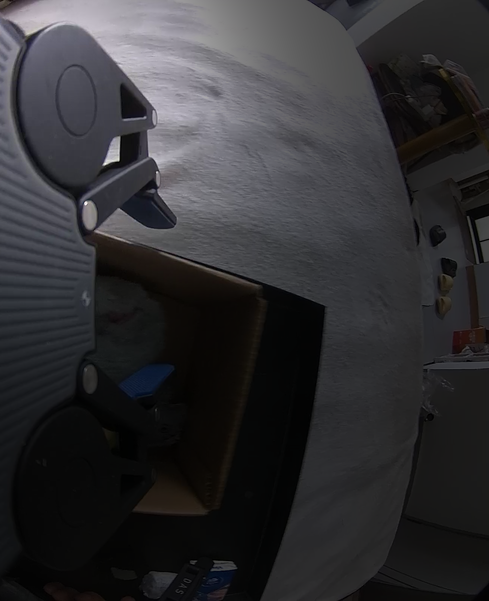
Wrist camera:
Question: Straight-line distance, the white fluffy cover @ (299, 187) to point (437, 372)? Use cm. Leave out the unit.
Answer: 124.9

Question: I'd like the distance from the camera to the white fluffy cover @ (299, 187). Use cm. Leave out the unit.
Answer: 34.4

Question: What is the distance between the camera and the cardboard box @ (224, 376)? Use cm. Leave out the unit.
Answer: 17.0

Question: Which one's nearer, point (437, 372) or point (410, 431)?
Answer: point (410, 431)

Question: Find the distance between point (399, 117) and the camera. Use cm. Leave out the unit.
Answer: 90.2

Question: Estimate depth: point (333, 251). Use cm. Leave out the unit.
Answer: 35.3

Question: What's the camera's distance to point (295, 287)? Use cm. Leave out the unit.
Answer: 31.3

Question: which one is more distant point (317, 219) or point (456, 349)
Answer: point (456, 349)

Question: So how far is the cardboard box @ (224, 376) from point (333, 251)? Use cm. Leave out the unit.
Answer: 25.2

